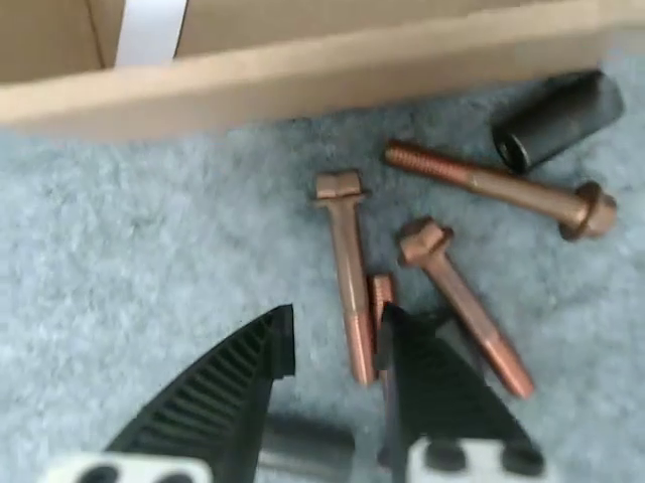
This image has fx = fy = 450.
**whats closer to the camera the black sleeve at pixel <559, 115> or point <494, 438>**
I'd say point <494, 438>.

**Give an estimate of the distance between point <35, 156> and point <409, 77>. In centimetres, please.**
approx 12.6 centimeters

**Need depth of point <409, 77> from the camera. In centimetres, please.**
11.1 centimeters.

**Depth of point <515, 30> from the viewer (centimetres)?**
8.5 centimeters.

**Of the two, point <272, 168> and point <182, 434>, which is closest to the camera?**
Point <182, 434>, it seems.

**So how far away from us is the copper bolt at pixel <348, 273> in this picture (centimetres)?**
It's roughly 15.2 centimeters from the lens.

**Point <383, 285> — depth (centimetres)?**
Around 15.3 centimeters.

